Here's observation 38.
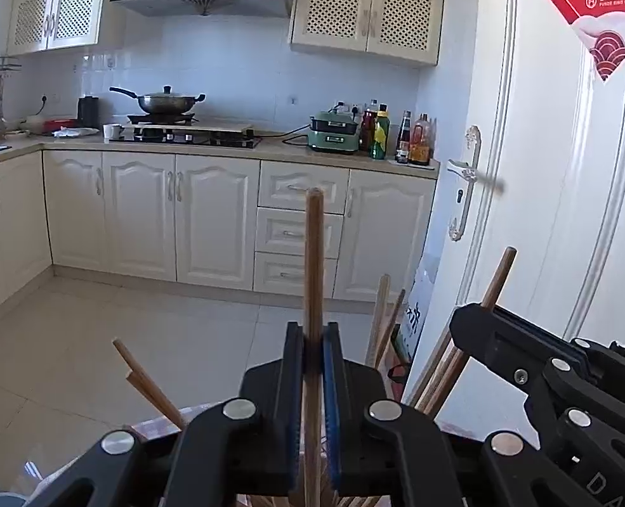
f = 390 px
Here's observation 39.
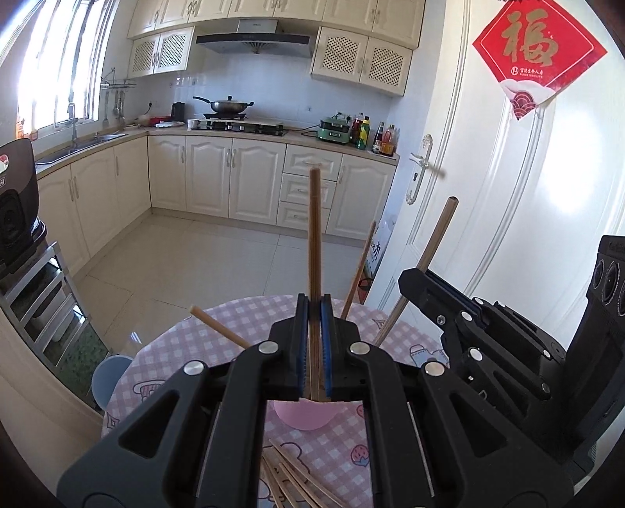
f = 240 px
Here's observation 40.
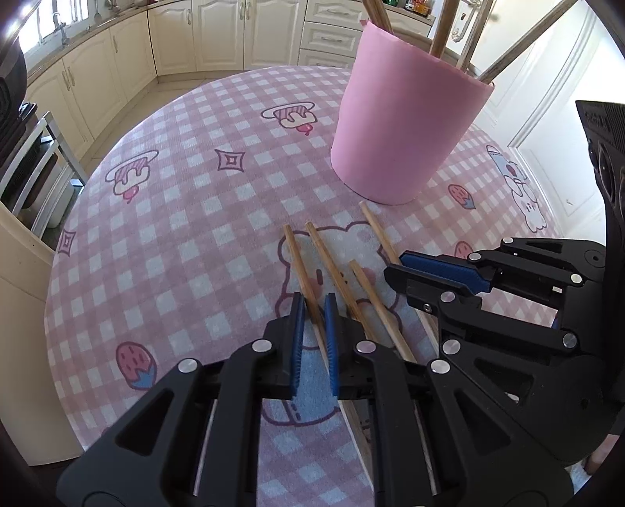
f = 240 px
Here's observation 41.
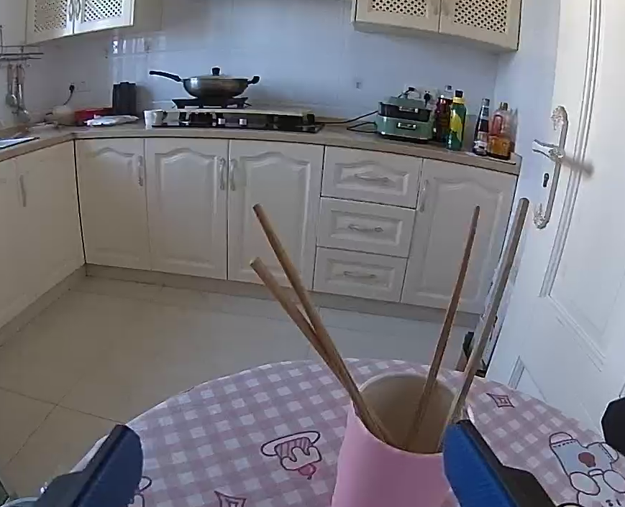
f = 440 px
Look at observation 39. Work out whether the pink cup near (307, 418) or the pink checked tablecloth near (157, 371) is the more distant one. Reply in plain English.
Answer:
the pink checked tablecloth
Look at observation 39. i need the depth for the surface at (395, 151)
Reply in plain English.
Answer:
I'd say 1.71 m.
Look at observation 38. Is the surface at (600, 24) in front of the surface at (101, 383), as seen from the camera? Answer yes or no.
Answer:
Yes.
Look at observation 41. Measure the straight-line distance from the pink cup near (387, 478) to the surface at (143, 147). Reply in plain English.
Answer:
1.92 m
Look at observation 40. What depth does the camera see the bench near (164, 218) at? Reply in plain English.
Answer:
The depth is 0.13 m.
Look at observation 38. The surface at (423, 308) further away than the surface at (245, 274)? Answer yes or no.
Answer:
No.
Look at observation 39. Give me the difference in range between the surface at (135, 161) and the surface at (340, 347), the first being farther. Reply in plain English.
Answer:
About 1.36 m further away.
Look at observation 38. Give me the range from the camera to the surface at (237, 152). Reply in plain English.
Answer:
Depth: 1.69 m.
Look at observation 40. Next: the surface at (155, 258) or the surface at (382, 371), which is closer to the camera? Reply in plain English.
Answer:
Closer: the surface at (382, 371)
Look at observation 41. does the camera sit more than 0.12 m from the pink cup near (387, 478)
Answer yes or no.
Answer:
Yes.
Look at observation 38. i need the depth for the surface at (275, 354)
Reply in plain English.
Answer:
1.62 m from the camera.
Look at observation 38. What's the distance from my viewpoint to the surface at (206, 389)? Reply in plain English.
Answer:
Looks like 1.36 m.
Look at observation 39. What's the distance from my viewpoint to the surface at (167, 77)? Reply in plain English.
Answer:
It's roughly 1.66 m from the lens.
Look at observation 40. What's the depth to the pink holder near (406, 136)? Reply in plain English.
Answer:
It's about 0.11 m away.
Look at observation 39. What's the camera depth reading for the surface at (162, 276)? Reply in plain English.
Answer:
About 1.28 m from the camera.
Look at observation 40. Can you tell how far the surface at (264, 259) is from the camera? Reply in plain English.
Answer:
The depth is 0.13 m.
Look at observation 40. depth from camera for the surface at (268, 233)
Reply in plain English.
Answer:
Estimated at 0.14 m.
